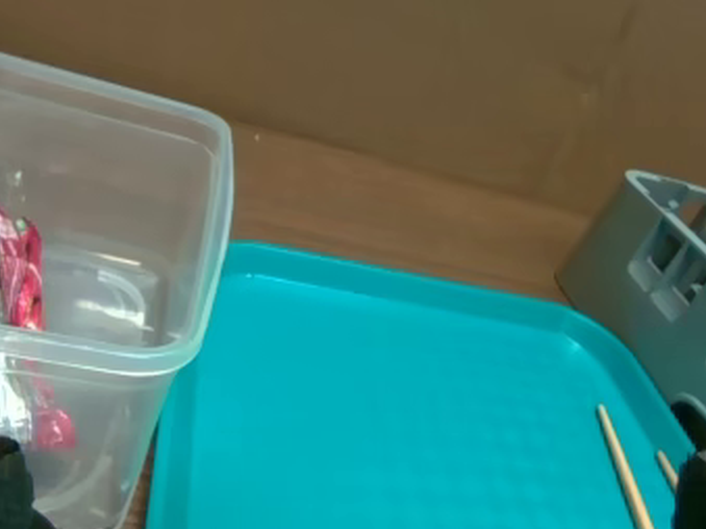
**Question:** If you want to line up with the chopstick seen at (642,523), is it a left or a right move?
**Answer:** right

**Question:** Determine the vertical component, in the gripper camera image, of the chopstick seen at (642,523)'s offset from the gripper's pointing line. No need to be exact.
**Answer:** down by 8 inches

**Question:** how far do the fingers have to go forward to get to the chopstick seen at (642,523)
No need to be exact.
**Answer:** 7 inches

